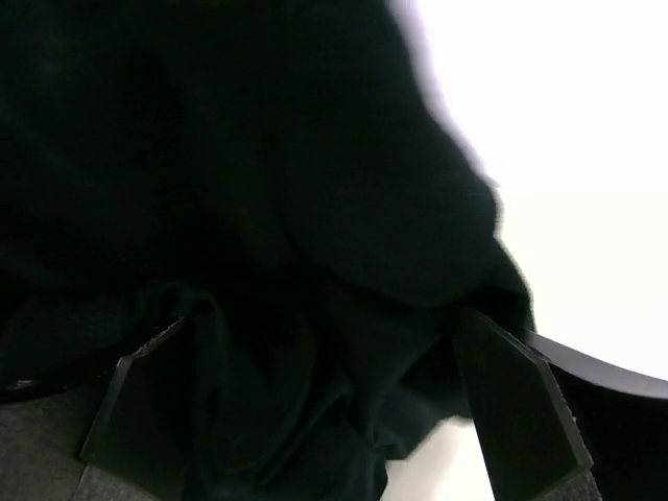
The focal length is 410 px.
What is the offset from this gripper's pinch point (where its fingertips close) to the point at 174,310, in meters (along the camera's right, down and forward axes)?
(-0.049, -0.002, -0.023)

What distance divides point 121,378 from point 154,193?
62mm

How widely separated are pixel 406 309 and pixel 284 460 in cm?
5.8

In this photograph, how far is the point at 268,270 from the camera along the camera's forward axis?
0.132 m

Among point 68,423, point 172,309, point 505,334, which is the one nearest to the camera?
point 68,423

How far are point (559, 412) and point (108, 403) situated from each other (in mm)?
87

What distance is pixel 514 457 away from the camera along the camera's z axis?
0.098 m

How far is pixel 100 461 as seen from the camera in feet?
0.250

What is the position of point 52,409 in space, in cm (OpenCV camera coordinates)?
(-4.5, 2.4, 6.4)

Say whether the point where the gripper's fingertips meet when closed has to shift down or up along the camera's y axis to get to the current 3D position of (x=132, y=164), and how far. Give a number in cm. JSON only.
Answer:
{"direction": "up", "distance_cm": 4.6}

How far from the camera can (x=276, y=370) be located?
0.123 m

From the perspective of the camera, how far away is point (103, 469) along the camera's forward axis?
0.253 feet

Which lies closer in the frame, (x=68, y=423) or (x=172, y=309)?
(x=68, y=423)

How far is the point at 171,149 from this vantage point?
0.397 ft

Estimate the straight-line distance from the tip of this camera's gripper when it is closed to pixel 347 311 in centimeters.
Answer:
2.1

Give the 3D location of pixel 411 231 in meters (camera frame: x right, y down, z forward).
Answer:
(0.021, -0.007, 0.119)

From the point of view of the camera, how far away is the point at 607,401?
66mm

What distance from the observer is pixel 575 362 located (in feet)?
0.284

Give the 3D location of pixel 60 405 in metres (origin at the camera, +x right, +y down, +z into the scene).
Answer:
(-0.045, 0.024, 0.066)

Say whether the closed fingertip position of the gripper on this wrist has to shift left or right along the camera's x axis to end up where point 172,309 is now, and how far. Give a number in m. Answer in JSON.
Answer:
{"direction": "left", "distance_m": 0.049}

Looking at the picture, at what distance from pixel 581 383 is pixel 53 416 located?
0.298 feet

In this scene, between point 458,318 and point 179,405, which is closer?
point 179,405

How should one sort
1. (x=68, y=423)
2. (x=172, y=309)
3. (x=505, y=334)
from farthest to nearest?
(x=172, y=309)
(x=505, y=334)
(x=68, y=423)

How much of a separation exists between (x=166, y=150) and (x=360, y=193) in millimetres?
59

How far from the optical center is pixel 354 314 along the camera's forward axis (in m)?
0.128

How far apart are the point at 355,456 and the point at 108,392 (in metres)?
0.085

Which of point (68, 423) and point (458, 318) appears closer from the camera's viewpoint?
point (68, 423)
